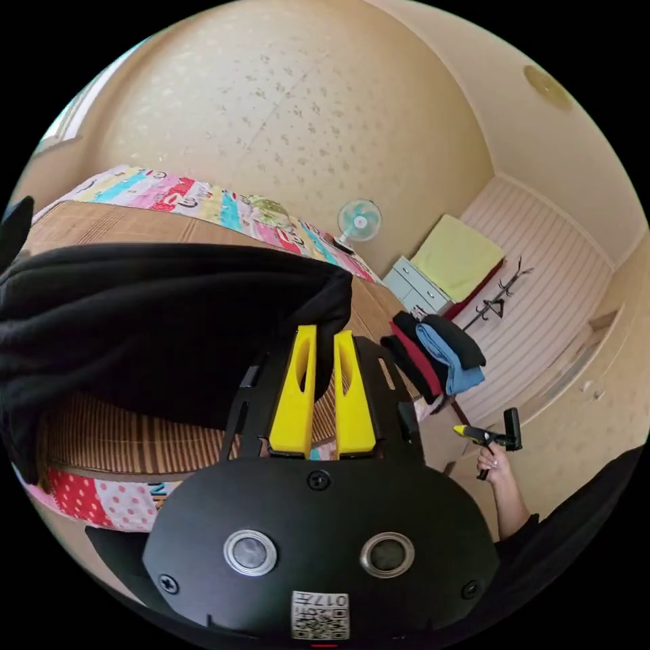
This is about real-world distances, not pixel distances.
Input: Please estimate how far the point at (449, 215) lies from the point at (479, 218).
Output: 1.9 feet
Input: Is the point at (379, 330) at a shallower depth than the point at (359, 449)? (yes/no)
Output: No
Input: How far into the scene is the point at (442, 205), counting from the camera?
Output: 7.0 feet
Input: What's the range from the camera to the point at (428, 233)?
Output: 8.1 feet
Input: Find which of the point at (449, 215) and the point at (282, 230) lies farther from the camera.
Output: The point at (449, 215)
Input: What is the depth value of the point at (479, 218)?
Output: 7.0 feet
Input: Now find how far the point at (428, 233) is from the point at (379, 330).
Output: 8.0 feet
